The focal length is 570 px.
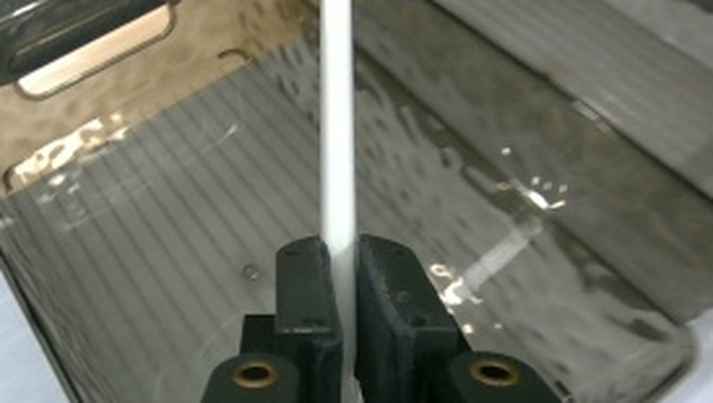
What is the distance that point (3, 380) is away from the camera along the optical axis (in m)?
0.22

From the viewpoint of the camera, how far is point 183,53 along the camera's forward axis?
0.988 feet

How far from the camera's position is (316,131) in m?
0.30

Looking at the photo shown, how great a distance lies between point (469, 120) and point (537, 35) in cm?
10.9

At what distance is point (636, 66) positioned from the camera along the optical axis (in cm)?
33.1

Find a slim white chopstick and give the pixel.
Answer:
(336,102)

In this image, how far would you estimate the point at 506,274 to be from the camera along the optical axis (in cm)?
22.5

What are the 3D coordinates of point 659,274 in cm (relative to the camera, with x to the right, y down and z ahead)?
(11.4, 2.8, 22.6)

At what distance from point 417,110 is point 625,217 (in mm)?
88

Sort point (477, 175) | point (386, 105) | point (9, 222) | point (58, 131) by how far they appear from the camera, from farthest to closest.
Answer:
point (58, 131) > point (9, 222) > point (386, 105) > point (477, 175)

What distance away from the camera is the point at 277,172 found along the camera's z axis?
28.0 cm

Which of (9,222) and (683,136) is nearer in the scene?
(9,222)

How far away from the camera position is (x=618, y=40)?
34.2 centimetres

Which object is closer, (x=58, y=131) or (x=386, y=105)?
(x=386, y=105)

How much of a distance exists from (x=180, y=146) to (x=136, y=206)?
40mm

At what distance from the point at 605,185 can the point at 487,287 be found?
0.06 metres

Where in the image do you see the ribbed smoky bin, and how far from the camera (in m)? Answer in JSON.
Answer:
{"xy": [173, 274], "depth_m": 0.248}

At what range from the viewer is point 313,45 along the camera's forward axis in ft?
0.84

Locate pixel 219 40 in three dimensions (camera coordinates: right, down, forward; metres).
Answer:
(-0.075, -0.088, 0.308)
